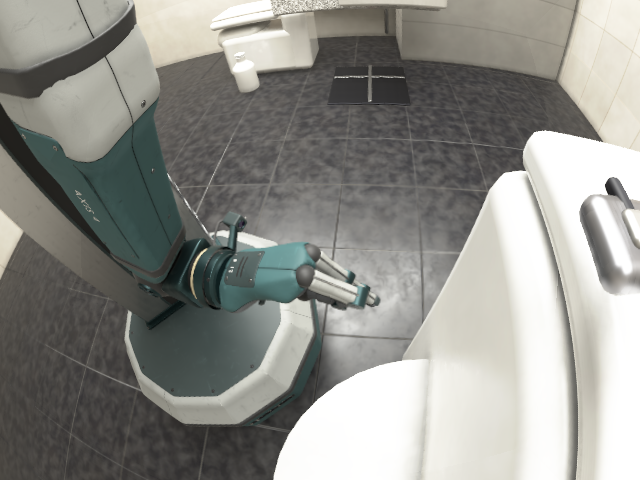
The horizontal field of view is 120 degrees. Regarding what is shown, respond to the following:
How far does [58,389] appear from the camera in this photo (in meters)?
0.818

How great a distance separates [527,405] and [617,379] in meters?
0.062

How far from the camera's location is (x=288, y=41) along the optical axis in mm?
1656

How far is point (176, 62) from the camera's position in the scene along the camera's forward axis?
2.479 metres

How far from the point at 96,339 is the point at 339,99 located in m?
1.647

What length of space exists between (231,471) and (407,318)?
69.5 centimetres

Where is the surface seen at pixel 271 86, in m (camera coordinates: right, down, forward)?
(-0.311, -0.983, 1.765)

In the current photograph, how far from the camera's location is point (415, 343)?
57.7 cm

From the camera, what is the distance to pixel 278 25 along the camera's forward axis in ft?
5.480

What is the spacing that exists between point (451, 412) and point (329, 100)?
1.596m

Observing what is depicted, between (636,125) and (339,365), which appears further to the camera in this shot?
(636,125)

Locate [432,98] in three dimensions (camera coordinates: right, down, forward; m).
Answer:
(0.627, -0.789, 1.492)

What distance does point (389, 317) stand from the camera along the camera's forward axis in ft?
2.878

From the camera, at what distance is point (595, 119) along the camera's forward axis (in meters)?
1.234

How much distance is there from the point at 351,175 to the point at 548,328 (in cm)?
112.3

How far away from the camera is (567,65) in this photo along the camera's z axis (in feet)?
4.599

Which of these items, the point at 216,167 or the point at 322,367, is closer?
the point at 322,367

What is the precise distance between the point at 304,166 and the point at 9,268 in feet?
6.712

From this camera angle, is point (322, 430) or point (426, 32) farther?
point (426, 32)

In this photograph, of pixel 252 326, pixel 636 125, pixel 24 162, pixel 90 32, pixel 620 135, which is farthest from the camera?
pixel 620 135

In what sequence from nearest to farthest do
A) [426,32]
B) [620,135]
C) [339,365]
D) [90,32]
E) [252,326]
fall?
[90,32]
[252,326]
[339,365]
[620,135]
[426,32]

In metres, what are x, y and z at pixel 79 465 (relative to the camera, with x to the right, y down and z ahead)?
(-0.888, 0.833, 0.646)

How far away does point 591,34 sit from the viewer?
103.6 cm
